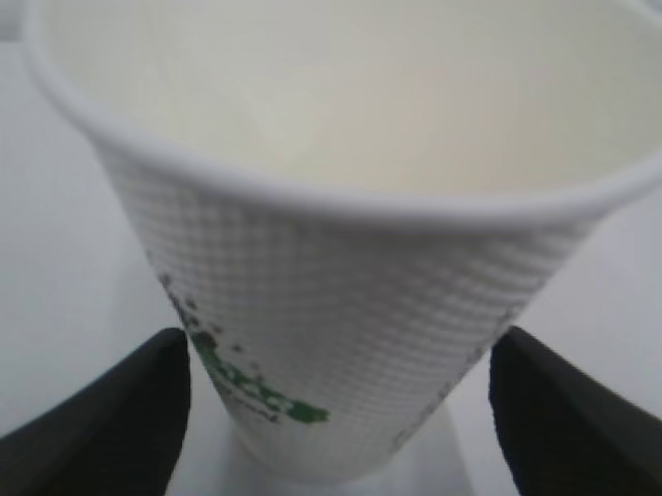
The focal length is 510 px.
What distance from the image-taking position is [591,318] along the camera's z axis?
0.181 m

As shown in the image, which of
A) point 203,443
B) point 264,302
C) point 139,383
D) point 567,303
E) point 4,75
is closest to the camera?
point 264,302

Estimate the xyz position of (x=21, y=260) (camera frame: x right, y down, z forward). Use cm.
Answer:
(-11.2, 1.1, 18.6)

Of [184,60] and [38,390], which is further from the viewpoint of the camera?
[38,390]

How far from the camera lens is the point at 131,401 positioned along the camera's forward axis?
90 mm

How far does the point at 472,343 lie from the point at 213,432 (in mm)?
100

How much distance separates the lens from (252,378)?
87 mm

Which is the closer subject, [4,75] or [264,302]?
[264,302]

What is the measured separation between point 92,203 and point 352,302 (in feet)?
0.601

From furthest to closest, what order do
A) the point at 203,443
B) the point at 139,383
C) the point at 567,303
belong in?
the point at 567,303, the point at 203,443, the point at 139,383

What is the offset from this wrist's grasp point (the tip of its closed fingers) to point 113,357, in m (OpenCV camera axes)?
(-0.071, 0.008, 0.041)

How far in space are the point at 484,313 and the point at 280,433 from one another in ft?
0.200

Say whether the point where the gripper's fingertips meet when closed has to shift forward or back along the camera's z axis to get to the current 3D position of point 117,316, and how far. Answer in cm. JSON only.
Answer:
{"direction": "forward", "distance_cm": 5.1}

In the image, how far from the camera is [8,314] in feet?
0.557

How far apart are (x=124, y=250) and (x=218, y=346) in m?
0.125

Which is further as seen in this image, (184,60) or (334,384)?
(184,60)

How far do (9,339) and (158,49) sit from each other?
119 millimetres

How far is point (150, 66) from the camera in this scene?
9.3 centimetres

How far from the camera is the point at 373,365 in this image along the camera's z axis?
0.072 metres

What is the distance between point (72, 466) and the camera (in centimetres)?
7.1

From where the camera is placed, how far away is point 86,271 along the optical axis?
18.5 cm

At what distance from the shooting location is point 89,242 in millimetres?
194

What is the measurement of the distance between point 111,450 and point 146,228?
0.041m

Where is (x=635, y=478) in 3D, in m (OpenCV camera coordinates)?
(0.039, 0.032, 0.066)

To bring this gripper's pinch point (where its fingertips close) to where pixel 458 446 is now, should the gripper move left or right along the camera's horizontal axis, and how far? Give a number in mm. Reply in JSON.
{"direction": "right", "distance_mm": 34}

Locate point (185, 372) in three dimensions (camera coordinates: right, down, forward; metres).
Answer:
(-0.033, 0.032, 0.116)

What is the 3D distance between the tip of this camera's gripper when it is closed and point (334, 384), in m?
0.042
